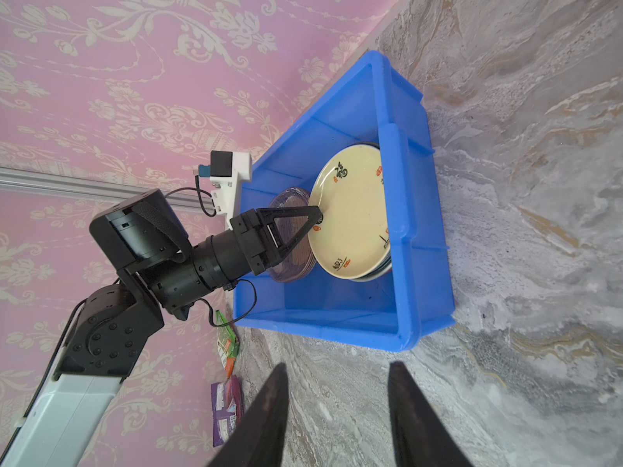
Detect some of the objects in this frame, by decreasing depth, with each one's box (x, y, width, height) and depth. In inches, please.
cream floral plate: [308, 144, 82, 135]; 13.1 in
blue plastic bin: [239, 51, 216, 301]; 11.5 in

